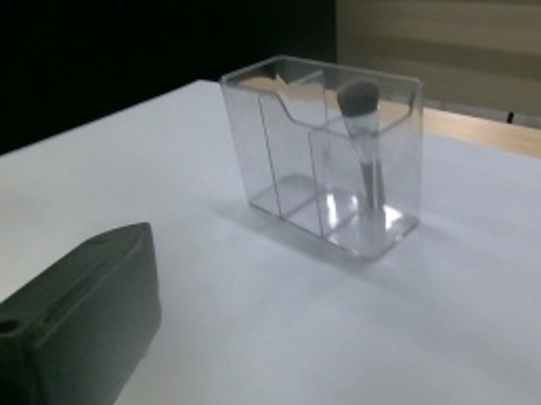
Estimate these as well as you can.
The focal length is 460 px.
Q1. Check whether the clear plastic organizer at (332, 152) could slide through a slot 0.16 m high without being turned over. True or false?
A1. true

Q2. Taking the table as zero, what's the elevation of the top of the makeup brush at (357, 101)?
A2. 0.118 m

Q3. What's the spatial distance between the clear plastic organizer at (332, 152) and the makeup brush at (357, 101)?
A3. 0.047 m

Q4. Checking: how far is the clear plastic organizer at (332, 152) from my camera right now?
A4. 0.259 m

